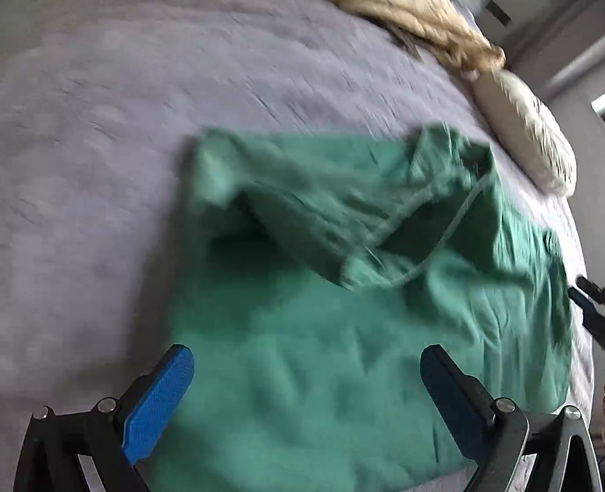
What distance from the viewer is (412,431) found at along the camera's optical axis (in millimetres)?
178

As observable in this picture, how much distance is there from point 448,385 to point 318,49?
0.388 meters

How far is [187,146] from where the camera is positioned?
0.196m

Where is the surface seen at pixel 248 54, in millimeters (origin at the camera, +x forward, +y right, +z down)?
(254, -62, -219)

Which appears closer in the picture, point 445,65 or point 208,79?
point 208,79

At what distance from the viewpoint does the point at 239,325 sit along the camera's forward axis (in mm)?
171

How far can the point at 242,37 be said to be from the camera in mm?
263

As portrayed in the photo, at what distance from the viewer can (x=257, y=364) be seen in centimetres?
16.5

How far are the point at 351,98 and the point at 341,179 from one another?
13.4 centimetres

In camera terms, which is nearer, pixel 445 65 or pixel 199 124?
pixel 199 124

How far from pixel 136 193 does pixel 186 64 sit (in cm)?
15.6

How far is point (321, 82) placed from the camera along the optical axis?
28.3cm

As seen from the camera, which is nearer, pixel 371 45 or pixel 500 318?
pixel 500 318

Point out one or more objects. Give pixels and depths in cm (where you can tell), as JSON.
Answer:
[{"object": "whitish garment", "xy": [532, 136]}, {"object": "beige garment", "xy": [415, 13]}, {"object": "green garment", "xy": [348, 320], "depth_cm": 19.6}, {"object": "lilac bedspread", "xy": [82, 164], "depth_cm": 15.8}]

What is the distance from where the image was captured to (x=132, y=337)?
14.5 centimetres

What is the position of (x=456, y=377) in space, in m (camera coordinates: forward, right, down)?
(0.075, 0.052, 0.044)

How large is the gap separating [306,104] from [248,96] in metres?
0.062

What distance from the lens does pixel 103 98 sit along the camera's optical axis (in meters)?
0.178
